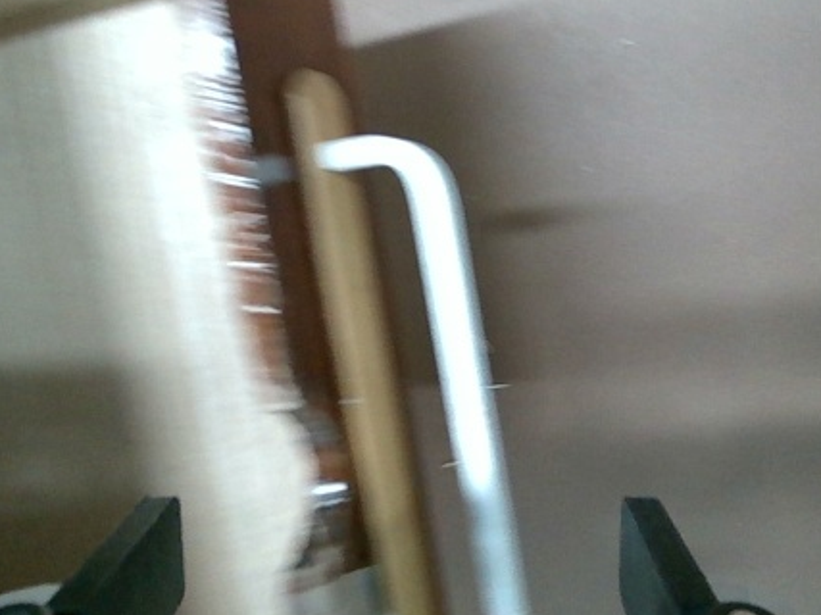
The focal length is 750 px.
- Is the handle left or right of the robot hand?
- Right
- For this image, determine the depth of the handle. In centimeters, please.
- 21.4 cm
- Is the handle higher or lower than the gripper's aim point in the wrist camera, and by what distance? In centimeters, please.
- Up: 0.5 cm
